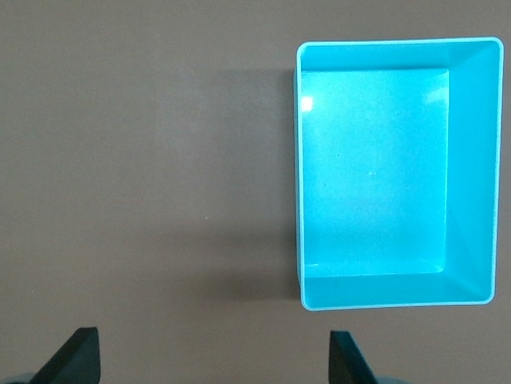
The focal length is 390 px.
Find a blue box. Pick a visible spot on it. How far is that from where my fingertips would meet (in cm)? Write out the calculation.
Where the fingertips would meet: pixel (217, 340), depth: about 16.4 cm
Blue box: pixel (397, 117), depth: about 55.6 cm
Forward = object depth - fingertip depth = 55.6 - 16.4 = 39.2 cm
Right of the fingertips: about 23.0 cm
Down from the fingertips: about -17.4 cm
Distance = sqrt(forward^2 + right^2 + down^2) = sqrt(39.2^2 + 23.0^2 + (-17.4)^2) = 48.7 cm
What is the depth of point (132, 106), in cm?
55.3
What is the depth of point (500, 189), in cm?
56.8
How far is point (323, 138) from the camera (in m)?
0.559
